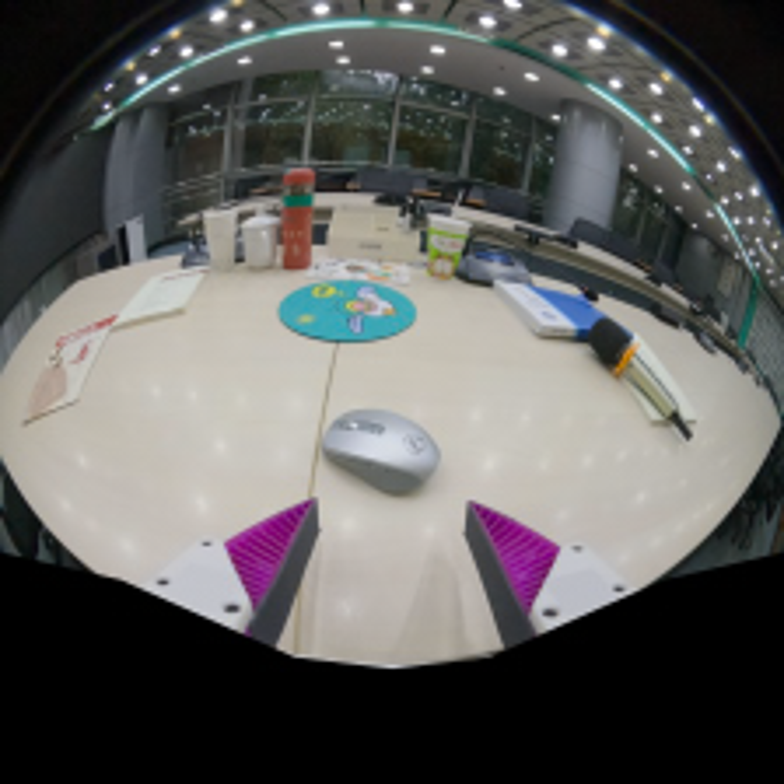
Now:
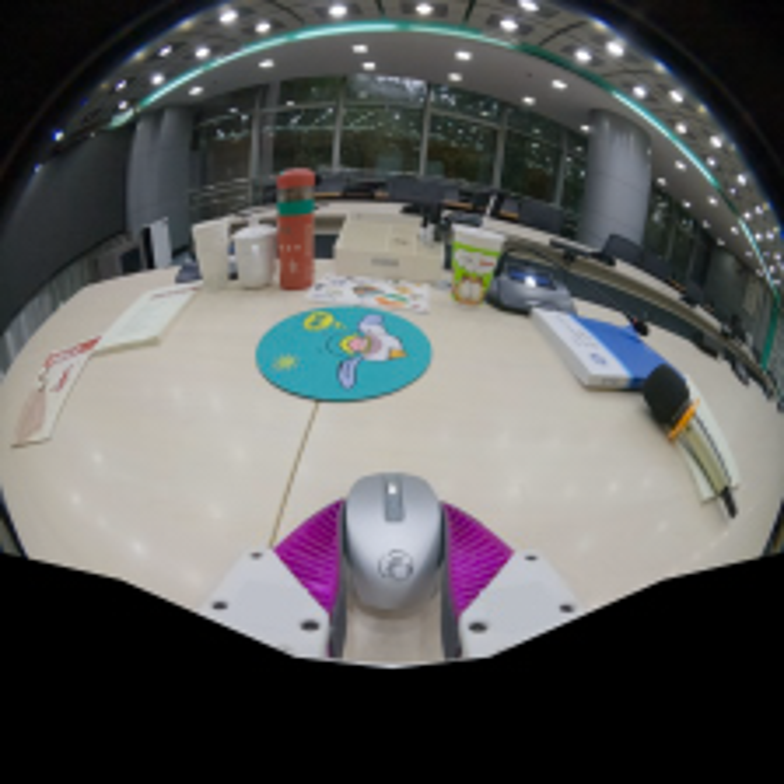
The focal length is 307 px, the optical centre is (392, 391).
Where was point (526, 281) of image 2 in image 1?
[490, 260]
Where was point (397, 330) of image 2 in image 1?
[387, 296]
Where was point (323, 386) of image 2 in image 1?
[339, 332]
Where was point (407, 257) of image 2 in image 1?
[389, 241]
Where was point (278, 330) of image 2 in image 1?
[292, 298]
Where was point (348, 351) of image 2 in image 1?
[352, 311]
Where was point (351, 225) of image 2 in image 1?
[340, 215]
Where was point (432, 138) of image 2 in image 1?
[400, 128]
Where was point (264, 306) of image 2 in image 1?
[273, 282]
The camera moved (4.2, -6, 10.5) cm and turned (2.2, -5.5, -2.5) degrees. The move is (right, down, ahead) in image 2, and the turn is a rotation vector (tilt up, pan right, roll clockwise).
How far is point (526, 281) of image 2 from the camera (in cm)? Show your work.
Match in image 1: (490, 260)
Lens distortion: too large to triangulate
Depth ≈ 54.1 cm
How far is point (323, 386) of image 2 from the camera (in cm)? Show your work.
Match in image 1: (339, 332)
Lens distortion: small
Without the rotation = (339, 332) rotated by (-2.2, 5.5, 2.5) degrees = (371, 343)
Disparity in x = 371 − 323 = 48 px
Pixels from centre = 371 − 392 = -21 px
Depth = (focal length × move right − pixels from centre × move ahead) ÷ disparity = (307 × 4.2 − (-21) × 10.5) ÷ 48 = (1289.4 − (-220.5)) ÷ 48 = 1509.9 ÷ 48 = 31.5 cm
